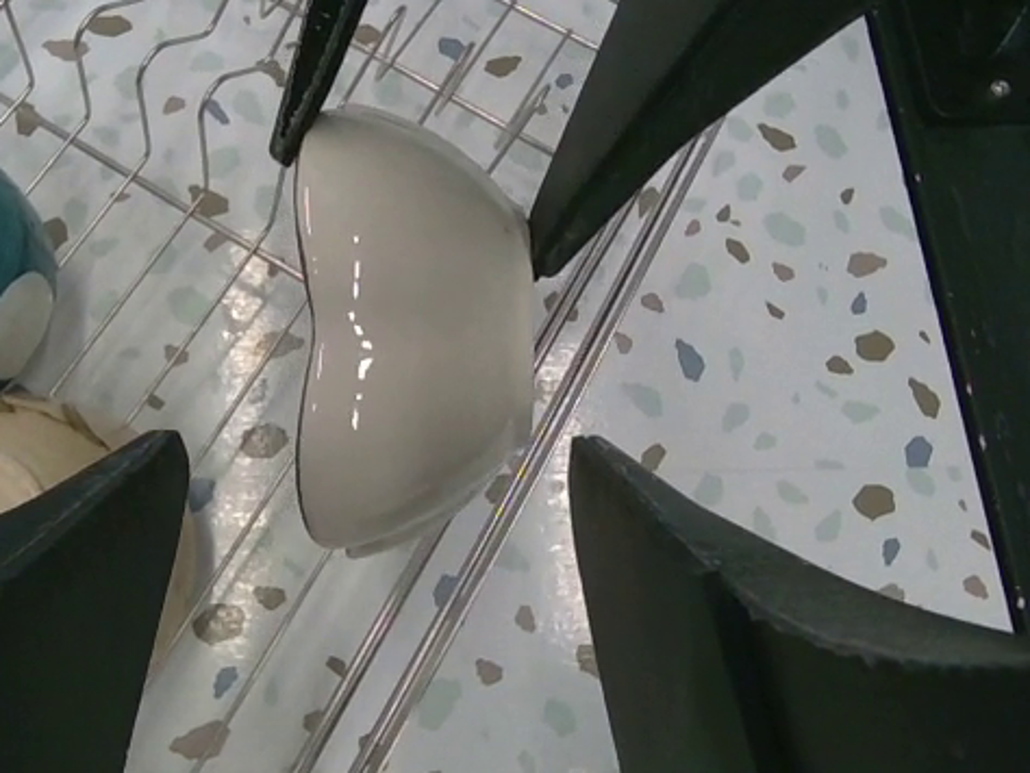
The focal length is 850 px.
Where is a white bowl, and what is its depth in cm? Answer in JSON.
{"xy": [411, 242], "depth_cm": 14.4}
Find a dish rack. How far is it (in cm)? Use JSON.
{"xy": [101, 35], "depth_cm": 39.9}
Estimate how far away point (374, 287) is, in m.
0.14
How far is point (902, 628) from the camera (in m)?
0.07
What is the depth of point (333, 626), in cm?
32.2
